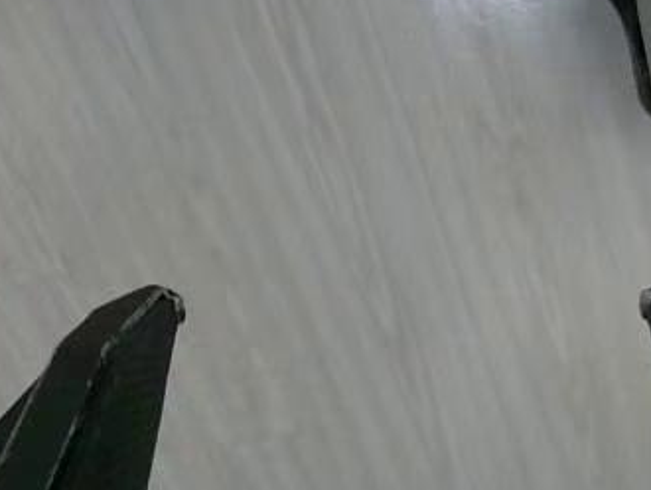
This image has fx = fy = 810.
The surface at (448, 348) has a depth from the camera of 0.727 m.
From where the picture was taken, the surface at (433, 273) is about 0.696 m away.
Looking at the surface at (360, 147) and the surface at (227, 374), the camera sits closer to the surface at (360, 147).
The surface at (360, 297) lies at roughly 0.727 m from the camera.
Looking at the surface at (468, 400) and the surface at (440, 135), what sits nearer the lens is the surface at (440, 135).
Between the surface at (360, 147) and the surface at (433, 273), the distance is 0.127 m.
